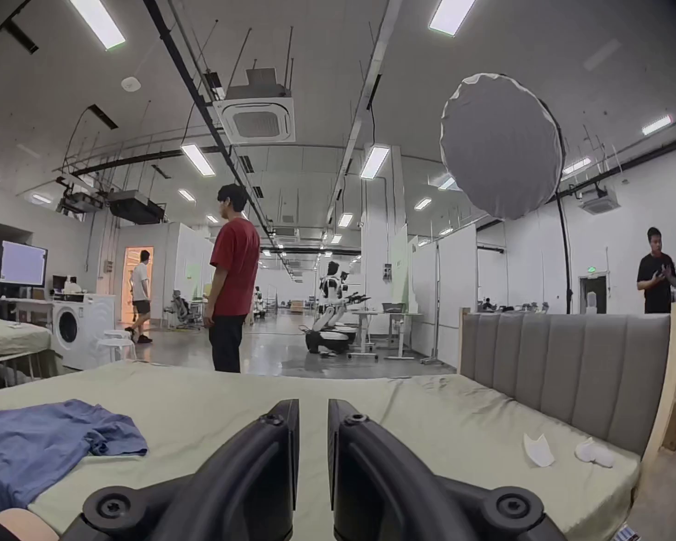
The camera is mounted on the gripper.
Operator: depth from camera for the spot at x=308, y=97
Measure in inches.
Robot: 198.3in
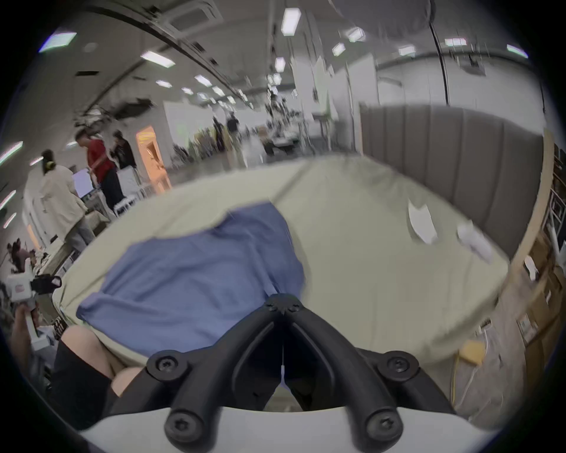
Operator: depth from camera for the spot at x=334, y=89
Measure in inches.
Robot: 116.5in
